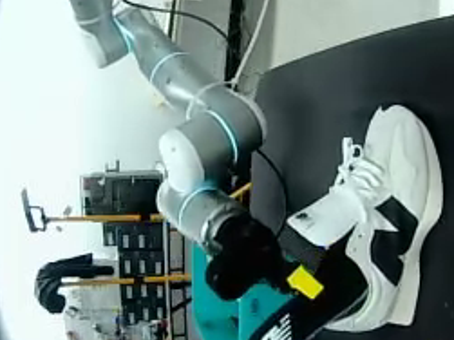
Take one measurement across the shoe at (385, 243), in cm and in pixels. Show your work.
True size ≈ 26.5 cm
Edges: (384, 325), (387, 109)
Size in the image = √((387 − 384)² + (325 − 109)²) = 216 px
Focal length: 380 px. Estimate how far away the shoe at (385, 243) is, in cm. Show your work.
Depth = focal length × true size / size in the image = 380 × 26.5 / 216 = 46.6 cm
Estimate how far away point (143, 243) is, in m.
2.984
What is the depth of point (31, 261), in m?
2.929
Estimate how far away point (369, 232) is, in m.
0.430
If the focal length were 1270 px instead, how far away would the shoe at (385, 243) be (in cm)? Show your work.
Depth = focal length × true size / size in the image = 1270 × 26.5 / 216 = 155.8 cm
